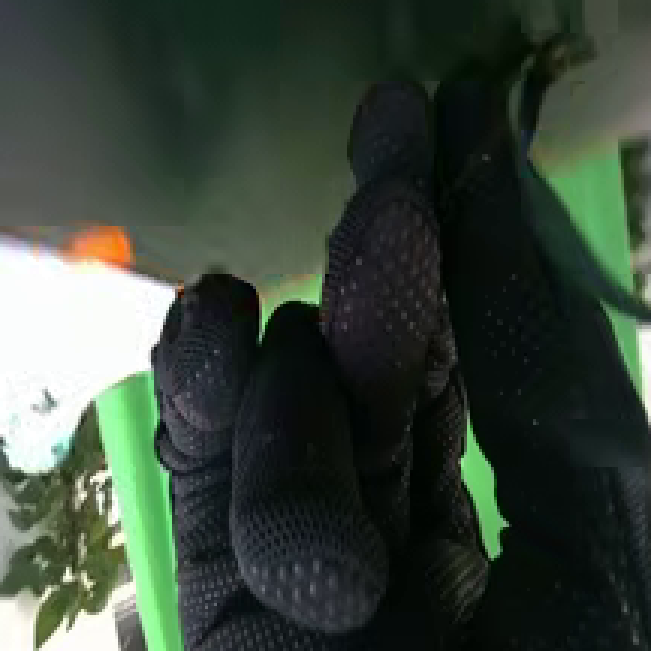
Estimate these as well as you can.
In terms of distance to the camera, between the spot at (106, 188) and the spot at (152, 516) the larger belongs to the spot at (152, 516).
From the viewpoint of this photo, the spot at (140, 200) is 8.7 cm away.
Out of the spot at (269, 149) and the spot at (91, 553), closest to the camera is the spot at (269, 149).
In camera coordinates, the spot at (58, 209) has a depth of 7.8 cm.
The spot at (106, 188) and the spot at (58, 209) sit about 1.1 cm from each other.
